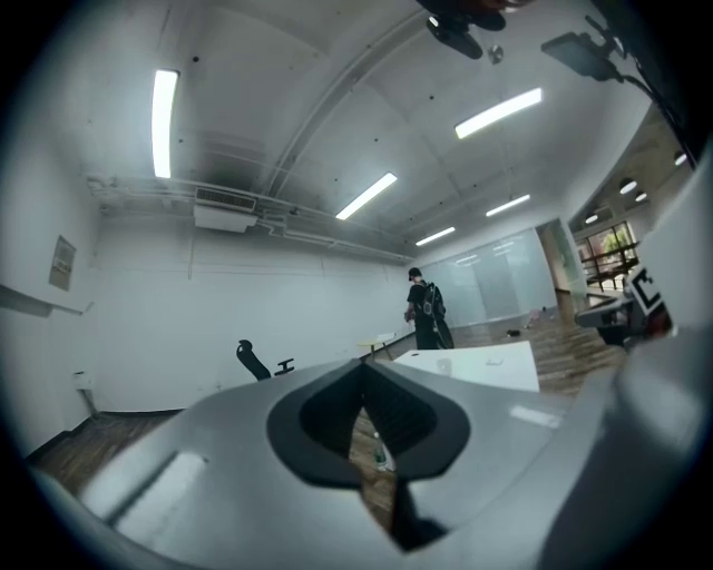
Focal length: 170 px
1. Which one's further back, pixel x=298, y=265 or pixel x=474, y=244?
pixel x=474, y=244
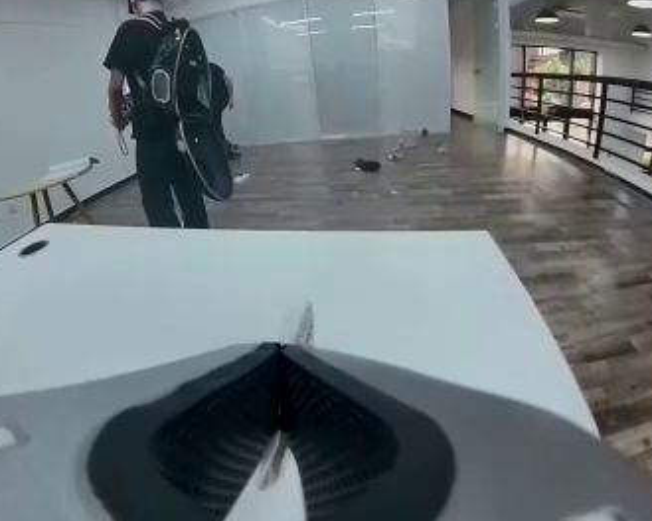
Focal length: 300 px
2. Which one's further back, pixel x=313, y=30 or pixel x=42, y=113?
pixel x=313, y=30
